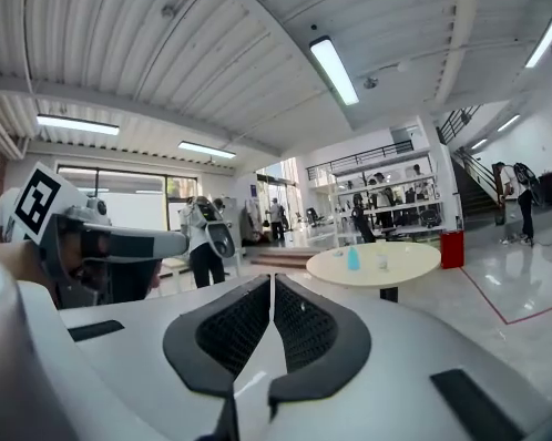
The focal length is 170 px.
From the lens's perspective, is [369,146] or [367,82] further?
[369,146]

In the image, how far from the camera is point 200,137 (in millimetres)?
2856

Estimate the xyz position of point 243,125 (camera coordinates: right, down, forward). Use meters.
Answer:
(-0.592, -1.699, 2.677)

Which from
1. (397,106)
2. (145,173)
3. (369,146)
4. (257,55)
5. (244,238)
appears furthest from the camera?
(369,146)

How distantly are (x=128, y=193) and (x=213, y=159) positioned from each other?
7.513 ft

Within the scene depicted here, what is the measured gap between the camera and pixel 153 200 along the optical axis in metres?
3.545

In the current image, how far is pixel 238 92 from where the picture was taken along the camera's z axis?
5.895 ft

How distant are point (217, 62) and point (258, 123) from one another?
1.428 meters

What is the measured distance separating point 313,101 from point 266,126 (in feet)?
3.326

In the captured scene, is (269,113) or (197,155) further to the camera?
(197,155)

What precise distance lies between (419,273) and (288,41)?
6.598ft

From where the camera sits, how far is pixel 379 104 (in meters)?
2.288

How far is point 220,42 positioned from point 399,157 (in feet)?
9.870

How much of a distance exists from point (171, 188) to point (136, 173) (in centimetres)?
94.8

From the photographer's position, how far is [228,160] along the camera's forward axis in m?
4.365

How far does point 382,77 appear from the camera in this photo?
159.9 cm

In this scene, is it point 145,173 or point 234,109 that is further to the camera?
point 145,173

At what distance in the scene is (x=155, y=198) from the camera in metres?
3.582

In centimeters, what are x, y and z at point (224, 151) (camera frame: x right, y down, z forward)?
(-101.2, -133.7, 298.9)

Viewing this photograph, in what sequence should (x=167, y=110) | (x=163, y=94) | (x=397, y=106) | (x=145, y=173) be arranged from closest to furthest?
(x=163, y=94) < (x=167, y=110) < (x=397, y=106) < (x=145, y=173)

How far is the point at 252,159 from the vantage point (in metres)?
4.620

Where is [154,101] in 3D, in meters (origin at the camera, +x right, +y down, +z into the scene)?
(-1.638, -1.538, 1.576)

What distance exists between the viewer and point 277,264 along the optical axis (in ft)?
12.760
